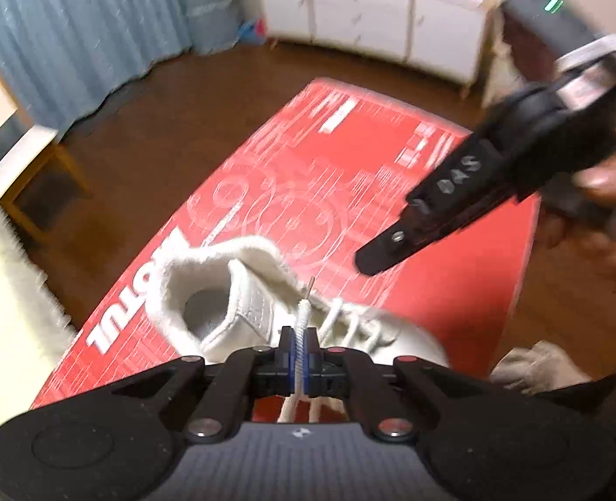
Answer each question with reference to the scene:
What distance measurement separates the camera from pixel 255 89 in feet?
5.473

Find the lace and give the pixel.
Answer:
[300,326]

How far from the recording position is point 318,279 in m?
0.325

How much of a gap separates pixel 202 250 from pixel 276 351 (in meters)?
0.128

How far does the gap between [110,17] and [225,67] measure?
3.166ft

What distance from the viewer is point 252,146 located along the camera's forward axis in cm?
42.9

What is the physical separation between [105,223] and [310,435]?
149.4 cm

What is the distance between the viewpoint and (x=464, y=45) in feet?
4.138

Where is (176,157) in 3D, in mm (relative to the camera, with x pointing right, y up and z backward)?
(-621, 444, -1411)

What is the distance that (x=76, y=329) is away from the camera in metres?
0.990

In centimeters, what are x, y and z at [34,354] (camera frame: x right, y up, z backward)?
(-64.4, -24.3, -53.2)

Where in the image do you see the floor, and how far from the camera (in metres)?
[141,121], 1.635 metres

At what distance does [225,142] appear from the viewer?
1.434 meters

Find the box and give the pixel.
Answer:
(351, 159)

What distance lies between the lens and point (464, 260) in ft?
1.069

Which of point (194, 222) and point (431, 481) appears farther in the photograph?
point (194, 222)

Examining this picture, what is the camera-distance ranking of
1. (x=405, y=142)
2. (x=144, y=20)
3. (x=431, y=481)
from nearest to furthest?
(x=431, y=481), (x=405, y=142), (x=144, y=20)

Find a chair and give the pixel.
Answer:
[7, 125]

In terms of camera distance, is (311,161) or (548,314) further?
(548,314)

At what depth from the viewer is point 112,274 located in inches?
43.46

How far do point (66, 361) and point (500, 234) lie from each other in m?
0.534
